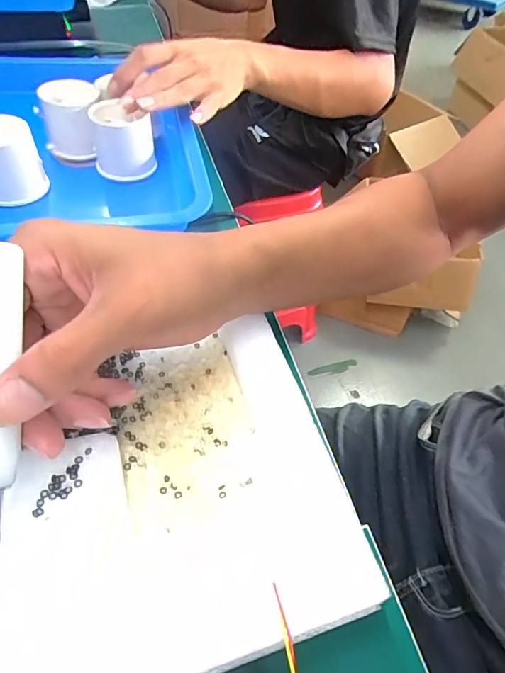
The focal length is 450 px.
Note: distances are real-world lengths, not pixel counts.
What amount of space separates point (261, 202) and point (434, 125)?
1.31 m

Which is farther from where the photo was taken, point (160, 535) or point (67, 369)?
point (160, 535)

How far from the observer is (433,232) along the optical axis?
0.35 m

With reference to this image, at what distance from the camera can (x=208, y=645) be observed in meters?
0.17

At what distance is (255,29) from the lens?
114.2 cm

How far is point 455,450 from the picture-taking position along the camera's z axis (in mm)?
404

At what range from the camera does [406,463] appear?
17.04 inches

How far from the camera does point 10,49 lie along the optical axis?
517mm

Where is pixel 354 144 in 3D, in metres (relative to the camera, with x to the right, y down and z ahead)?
(0.213, -0.402, 0.932)

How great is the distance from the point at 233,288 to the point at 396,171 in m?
1.75

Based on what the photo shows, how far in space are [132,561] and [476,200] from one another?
12.58 inches

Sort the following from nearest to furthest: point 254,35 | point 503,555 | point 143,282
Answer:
point 143,282
point 503,555
point 254,35

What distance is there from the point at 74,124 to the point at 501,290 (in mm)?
1272

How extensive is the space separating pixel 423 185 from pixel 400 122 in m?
1.57

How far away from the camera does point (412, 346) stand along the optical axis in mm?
1280

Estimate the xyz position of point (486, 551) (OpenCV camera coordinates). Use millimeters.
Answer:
(173, 159, 329)

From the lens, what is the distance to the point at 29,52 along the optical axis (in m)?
0.52

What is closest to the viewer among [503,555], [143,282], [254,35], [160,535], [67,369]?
[67,369]

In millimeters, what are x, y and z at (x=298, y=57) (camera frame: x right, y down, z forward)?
(54, -328, 523)

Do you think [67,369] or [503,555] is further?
[503,555]

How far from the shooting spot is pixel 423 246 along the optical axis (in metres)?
0.34

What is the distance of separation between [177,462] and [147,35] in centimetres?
86.3

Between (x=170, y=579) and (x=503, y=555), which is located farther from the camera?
(x=503, y=555)
